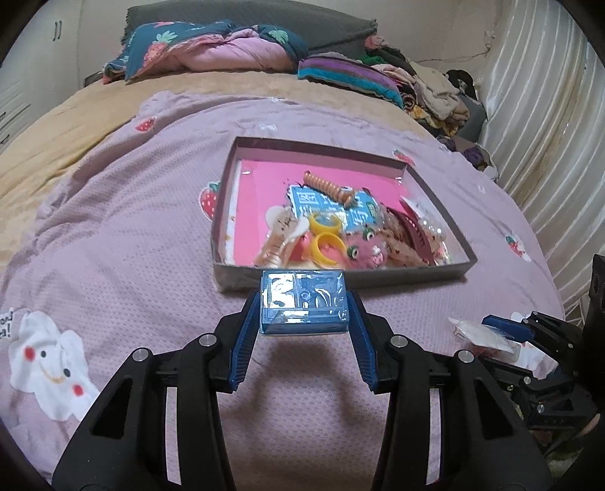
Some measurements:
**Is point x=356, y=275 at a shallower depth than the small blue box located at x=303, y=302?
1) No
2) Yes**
1

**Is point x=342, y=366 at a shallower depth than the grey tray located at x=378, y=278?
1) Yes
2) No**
1

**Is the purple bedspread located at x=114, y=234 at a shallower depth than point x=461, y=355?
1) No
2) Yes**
1

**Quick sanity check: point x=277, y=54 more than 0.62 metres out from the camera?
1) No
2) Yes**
2

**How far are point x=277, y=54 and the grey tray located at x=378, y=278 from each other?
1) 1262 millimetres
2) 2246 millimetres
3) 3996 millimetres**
1

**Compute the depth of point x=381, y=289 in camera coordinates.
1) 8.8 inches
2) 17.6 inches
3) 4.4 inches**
1

